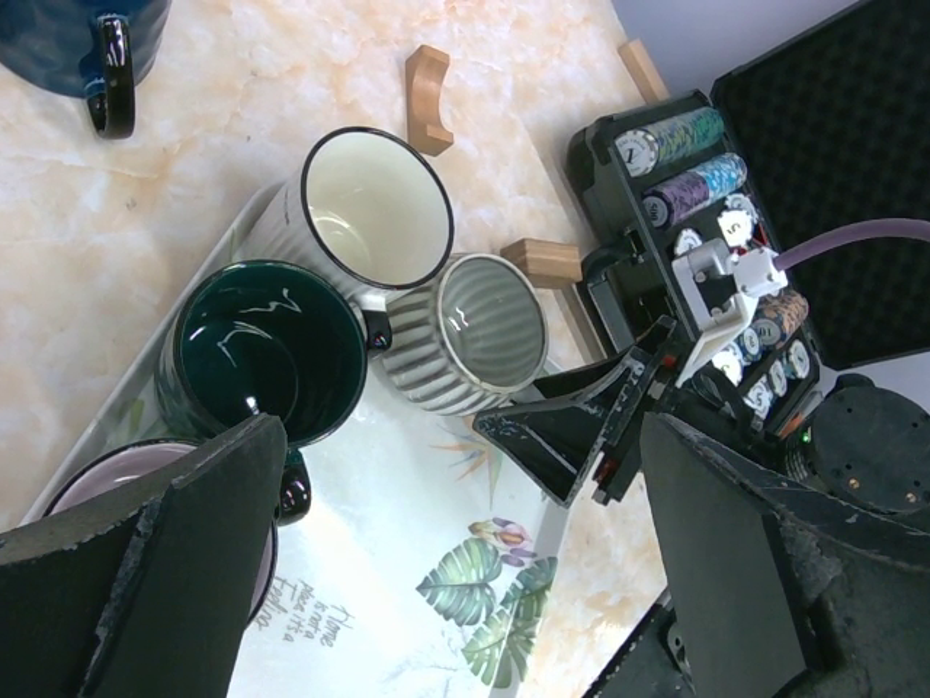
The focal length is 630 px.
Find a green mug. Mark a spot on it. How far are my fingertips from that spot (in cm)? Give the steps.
Where the fingertips would meet: pixel (460, 431), depth ≈ 14.9 cm
Green mug: pixel (268, 349), depth ≈ 36.0 cm
Ahead = object depth − fingertip depth = 36.0 − 14.9 = 21.1 cm
Right of the fingertips ≈ -11.0 cm
Down from the fingertips ≈ -1.9 cm
Straight-line distance = √(ahead² + right² + down²) = √(21.1² + (-11.0)² + (-1.9)²) = 23.9 cm
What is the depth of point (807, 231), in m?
0.64
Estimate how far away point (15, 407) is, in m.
0.30
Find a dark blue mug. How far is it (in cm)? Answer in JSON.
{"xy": [80, 44], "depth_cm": 30.2}
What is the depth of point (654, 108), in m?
0.57
